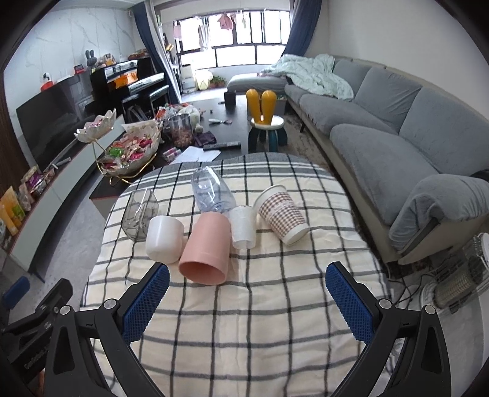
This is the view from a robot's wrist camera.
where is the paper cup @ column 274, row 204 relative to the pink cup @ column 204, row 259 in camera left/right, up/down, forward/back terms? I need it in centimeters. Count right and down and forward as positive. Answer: 10.2, -7.5, 7.5
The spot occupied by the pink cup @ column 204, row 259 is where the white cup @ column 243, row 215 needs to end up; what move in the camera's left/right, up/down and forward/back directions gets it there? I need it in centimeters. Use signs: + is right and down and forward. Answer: -5.0, 5.6, -8.4
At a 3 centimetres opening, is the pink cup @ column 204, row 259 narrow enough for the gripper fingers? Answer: No
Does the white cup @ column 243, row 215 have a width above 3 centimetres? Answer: Yes
